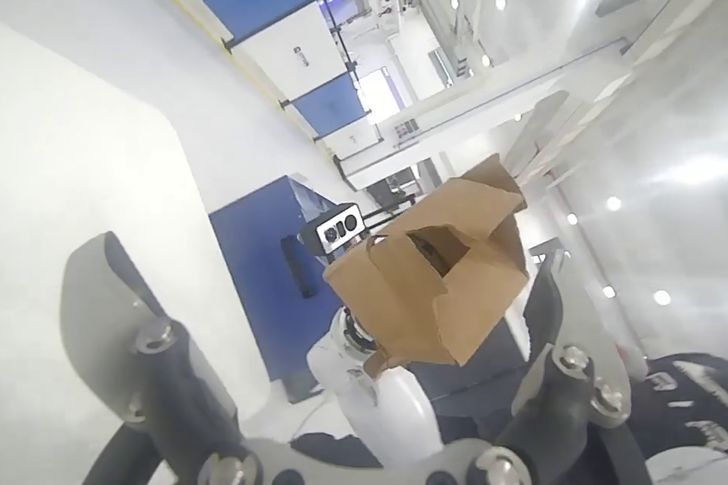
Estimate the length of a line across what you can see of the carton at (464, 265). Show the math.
True span ≈ 11.6 cm
Edges: (367, 334), (517, 229)
Span in the image = √((517 − 367)² + (334 − 229)²) = 183 px
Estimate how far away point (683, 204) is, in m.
5.443
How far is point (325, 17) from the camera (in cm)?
403.5
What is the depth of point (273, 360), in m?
0.742
